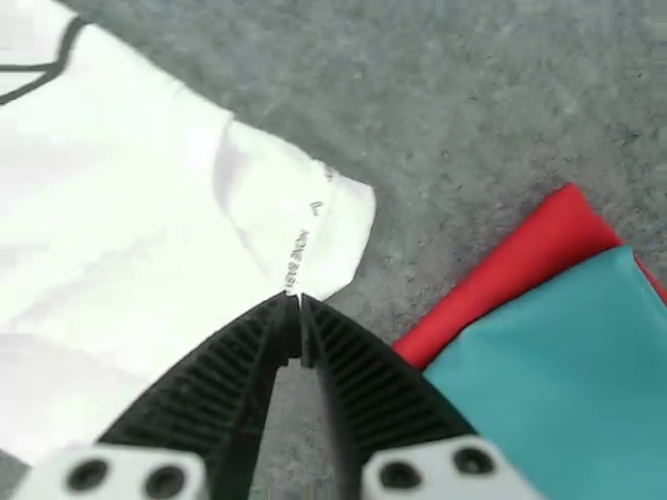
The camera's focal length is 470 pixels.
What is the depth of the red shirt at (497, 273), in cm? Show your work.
Real size ≈ 8.7 cm
Edges: (413, 327), (595, 213)
Apparent size = sqrt((595 - 413)^2 + (327 - 213)^2) = 215 px
Depth = focal length * real size / apparent size = 470 * 8.7 / 215 = 19.0 cm
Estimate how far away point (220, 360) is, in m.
0.102
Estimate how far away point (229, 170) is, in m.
0.183
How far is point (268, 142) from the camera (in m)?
0.182
